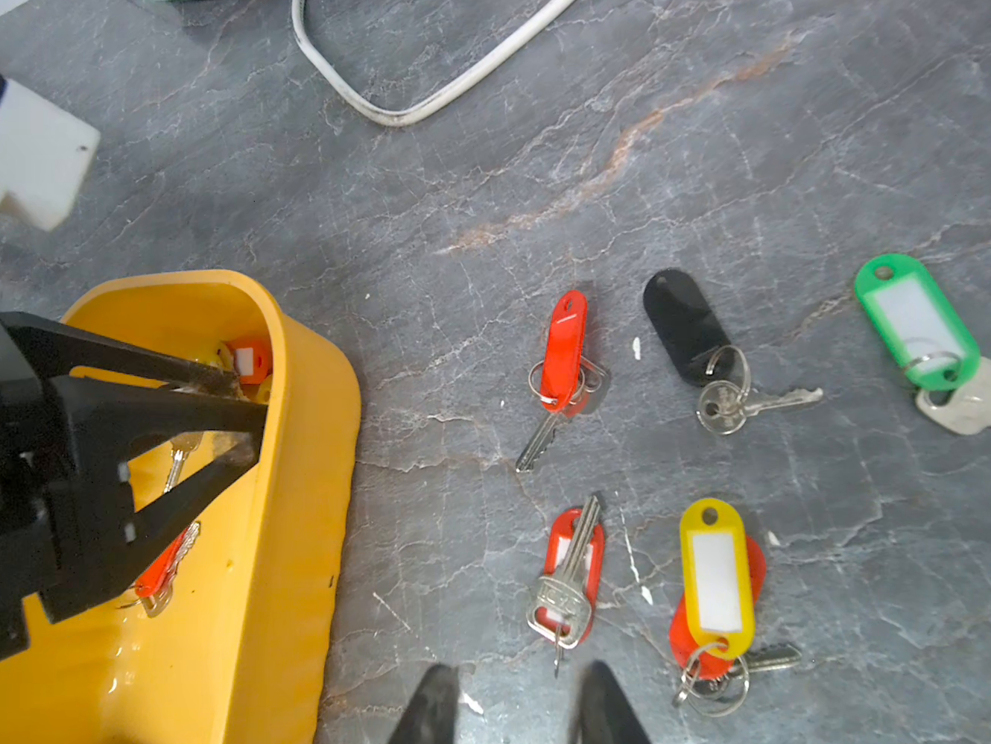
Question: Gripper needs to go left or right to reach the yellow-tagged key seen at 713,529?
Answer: Right

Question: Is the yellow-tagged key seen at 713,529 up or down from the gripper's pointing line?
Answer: Down

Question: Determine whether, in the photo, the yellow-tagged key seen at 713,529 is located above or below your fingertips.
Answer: Above

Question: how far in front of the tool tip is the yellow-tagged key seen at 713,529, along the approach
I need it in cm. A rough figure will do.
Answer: Approx. 8 cm

